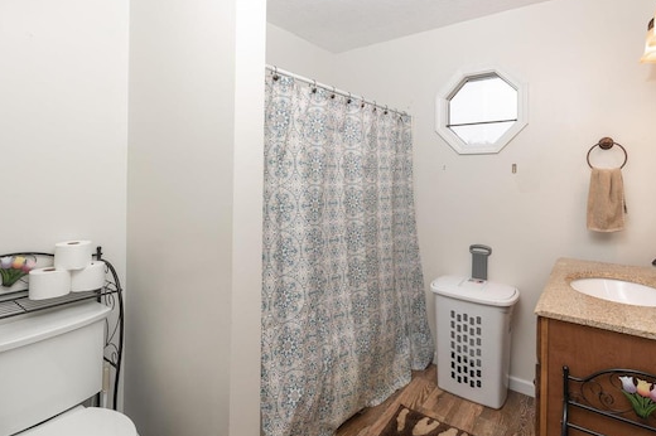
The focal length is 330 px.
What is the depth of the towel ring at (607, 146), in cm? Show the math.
Edge pixels: (585, 155), (628, 155)
Physical size ~ 23.7 cm
Size in the image = 628 - 585 = 43 px
Distance = focal length * physical size / size in the image = 330 * 23.7 / 43 = 181.9 cm
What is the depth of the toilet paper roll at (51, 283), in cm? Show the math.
Edge pixels: (28, 283), (70, 283)
Physical size ~ 15.7 cm
Size in the image = 70 - 28 = 42 px
Distance = focal length * physical size / size in the image = 330 * 15.7 / 42 = 123.4 cm
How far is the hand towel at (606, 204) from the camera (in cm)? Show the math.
Edge pixels: (608, 168), (605, 232)
Physical size ~ 34.8 cm
Size in the image = sqrt((608 - 605)**2 + (232 - 168)**2) = 64 px
Distance = focal length * physical size / size in the image = 330 * 34.8 / 64 = 179.4 cm
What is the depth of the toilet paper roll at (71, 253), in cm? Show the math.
Edge pixels: (53, 255), (92, 255)
Physical size ~ 15.3 cm
Size in the image = 92 - 53 = 39 px
Distance = focal length * physical size / size in the image = 330 * 15.3 / 39 = 129.5 cm
